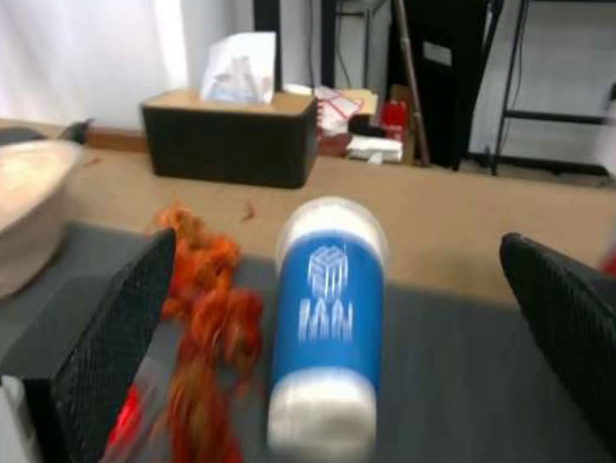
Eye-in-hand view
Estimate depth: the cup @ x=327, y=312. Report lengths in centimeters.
Maybe 25.0 centimeters.

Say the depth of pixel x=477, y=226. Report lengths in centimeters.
It's roughly 46.3 centimeters from the lens.

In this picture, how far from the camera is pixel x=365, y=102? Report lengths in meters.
1.132 meters, roughly.

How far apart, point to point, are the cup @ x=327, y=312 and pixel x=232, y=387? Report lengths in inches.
I get 3.5 inches.

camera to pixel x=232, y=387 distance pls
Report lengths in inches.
The depth is 11.3 inches.

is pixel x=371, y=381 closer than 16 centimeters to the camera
No

